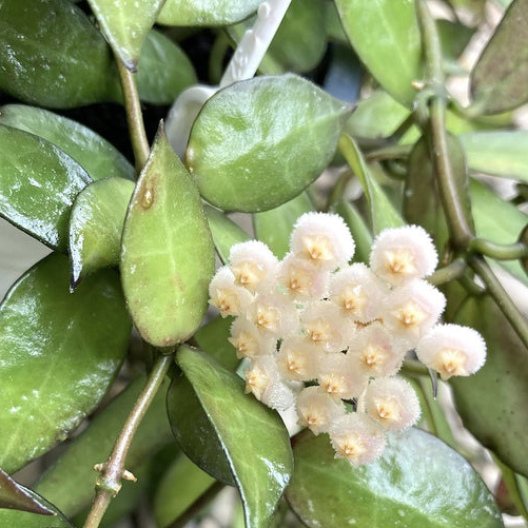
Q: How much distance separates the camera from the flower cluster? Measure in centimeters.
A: It's 14.9 cm away.
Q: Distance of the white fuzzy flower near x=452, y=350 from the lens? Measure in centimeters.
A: 14.7 cm.
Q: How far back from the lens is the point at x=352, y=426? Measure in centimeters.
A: Estimated at 15.4 cm.
